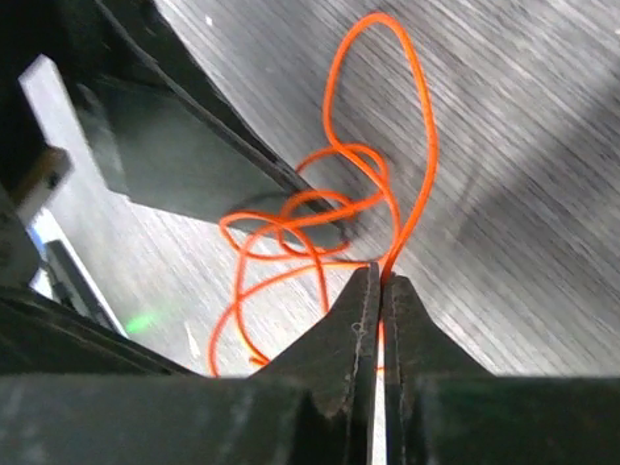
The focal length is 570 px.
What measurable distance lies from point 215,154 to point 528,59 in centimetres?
8.4

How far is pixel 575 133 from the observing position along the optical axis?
0.359ft

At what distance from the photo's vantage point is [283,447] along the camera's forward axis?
3.7 cm

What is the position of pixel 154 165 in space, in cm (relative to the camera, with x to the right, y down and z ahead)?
(-4.3, -1.9, 16.7)

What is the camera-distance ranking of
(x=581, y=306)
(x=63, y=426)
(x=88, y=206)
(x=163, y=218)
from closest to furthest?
(x=63, y=426) < (x=581, y=306) < (x=163, y=218) < (x=88, y=206)

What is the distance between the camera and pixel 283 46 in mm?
177

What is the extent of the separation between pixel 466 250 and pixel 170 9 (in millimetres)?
151

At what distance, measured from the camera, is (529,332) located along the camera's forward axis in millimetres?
137

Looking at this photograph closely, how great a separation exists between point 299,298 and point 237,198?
0.065m

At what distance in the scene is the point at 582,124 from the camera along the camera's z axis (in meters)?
0.108

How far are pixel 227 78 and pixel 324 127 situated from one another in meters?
0.058

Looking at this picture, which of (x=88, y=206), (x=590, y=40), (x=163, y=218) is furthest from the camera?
(x=88, y=206)

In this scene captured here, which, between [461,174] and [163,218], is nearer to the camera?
[461,174]

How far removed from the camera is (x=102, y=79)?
145 millimetres

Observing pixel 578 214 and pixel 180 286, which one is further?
pixel 180 286

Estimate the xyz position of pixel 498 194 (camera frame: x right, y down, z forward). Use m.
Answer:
(0.045, -0.009, 0.131)

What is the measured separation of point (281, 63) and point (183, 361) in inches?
8.97

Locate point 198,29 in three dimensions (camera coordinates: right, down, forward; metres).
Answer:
(-0.040, -0.074, 0.212)

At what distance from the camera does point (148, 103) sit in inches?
5.79

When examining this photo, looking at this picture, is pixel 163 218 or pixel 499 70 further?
pixel 163 218

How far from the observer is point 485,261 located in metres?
0.141

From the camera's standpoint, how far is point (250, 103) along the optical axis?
20.2cm

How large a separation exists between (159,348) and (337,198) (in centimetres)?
24.8
